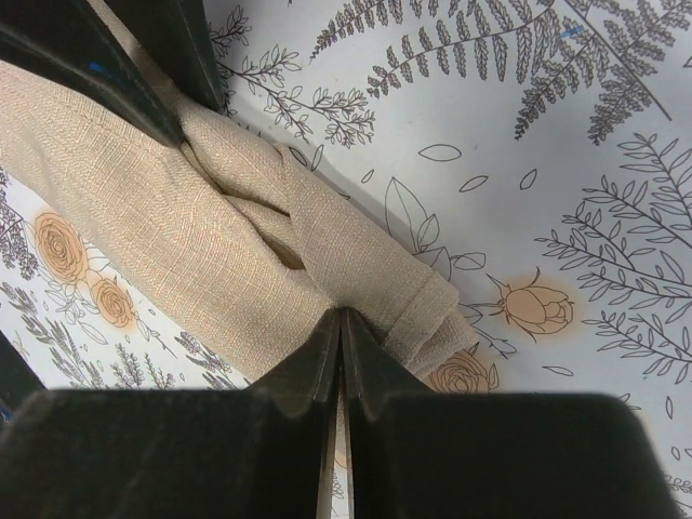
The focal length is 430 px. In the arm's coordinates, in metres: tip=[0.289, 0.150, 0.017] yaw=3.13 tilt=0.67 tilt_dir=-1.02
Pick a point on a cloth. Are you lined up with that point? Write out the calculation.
Cloth: pixel (243, 248)
Where the gripper would land if lowered straight down: (352, 309)
Offset right in the image ~ -0.029 m
Offset up in the image ~ 0.027 m
Image right, in the arm's axes = (cos(yaw), sin(yaw)) = (cos(3.13), sin(3.13)) = (-1.000, 0.012)
Image up, in the arm's axes = (-sin(yaw), cos(yaw)) = (-0.012, -1.000)
Move = offset right * image right + offset up * image up = -0.029 * (-1.000, 0.012) + 0.027 * (-0.012, -1.000) = (0.029, -0.027) m
Goal = tip + move = (0.289, 0.150) + (0.029, -0.027) = (0.318, 0.123) m
Distance to move = sqrt(0.029**2 + (-0.027)**2) = 0.040 m
Lined up (within 0.02 m)? 0.040 >= 0.02, so no
